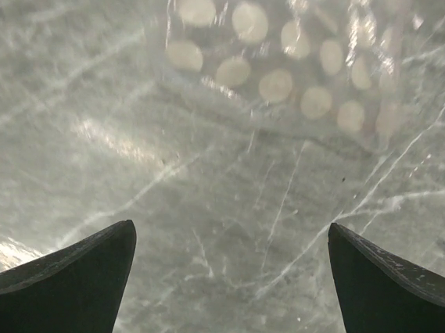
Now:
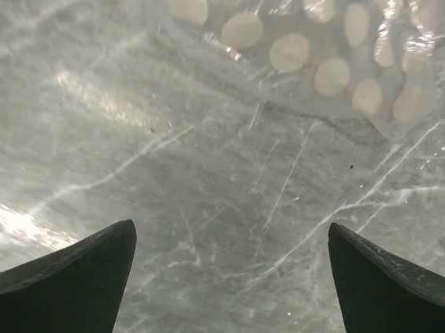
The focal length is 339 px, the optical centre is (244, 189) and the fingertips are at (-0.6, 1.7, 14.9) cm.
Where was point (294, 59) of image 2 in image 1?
[280, 90]
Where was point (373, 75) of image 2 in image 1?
[353, 97]
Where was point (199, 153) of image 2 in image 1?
[205, 177]
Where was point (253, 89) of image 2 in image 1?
[247, 119]
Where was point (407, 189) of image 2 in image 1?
[398, 196]
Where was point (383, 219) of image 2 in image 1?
[379, 225]
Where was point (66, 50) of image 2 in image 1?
[90, 101]
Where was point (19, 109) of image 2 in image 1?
[54, 152]
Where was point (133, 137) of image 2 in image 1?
[148, 168]
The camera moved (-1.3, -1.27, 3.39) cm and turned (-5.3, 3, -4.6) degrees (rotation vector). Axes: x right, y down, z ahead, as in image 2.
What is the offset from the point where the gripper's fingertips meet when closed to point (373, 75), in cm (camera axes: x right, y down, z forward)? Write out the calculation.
In image 1: (353, 97)
Lens distortion: small
Without the rotation = (353, 97) rotated by (5.3, -3, 4.6) degrees = (345, 73)
Disparity in x = 345 - 373 = -28 px
Pixels from centre = 345 - 244 = 101 px
Depth = (focal length * move right - pixels from centre * move ahead) / disparity = (339 * (-1.3) - 101 * 3.39) / (-28) = (-440.7 - 342.39) / (-28) = -783.09 / (-28) = 28.0 cm
Right of the camera = (x - centre x) * depth / focal length = (373 - 244) * 28.0 / 339 = 10.7 cm
Down from the camera = (y - centre y) * depth / focal length = (75 - 189) * 28.0 / 339 = -9.4 cm
Offset = (right, down, depth) - fingertips = (10.7, -9.4, 28.0) - (-0.6, 1.7, 14.9) = (11.3, -11.1, 13.1) cm
Is that point where the fingertips would close? no
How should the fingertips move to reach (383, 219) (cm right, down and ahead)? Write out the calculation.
In image 1: (379, 225)
Lens distortion: small
Without the rotation = (379, 225) rotated by (5.3, -3, 4.6) degrees = (356, 203)
Disparity in x = 356 - 383 = -27 px
Pixels from centre = 356 - 244 = 112 px
Depth = (focal length * move right - pixels from centre * move ahead) / disparity = (339 * (-1.3) - 112 * 3.39) / (-27) = (-440.7 - 379.68) / (-27) = -820.38 / (-27) = 30.4 cm
Right of the camera = (x - centre x) * depth / focal length = (383 - 244) * 30.4 / 339 = 12.5 cm
Down from the camera = (y - centre y) * depth / focal length = (219 - 189) * 30.4 / 339 = 2.7 cm
Offset = (right, down, depth) - fingertips = (12.5, 2.7, 30.4) - (-0.6, 1.7, 14.9) = (13.1, 1.0, 15.5) cm
Is that point where the fingertips would close? no
